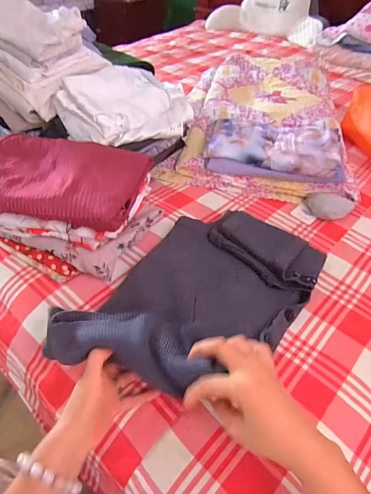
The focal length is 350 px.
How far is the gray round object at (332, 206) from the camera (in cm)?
74.4
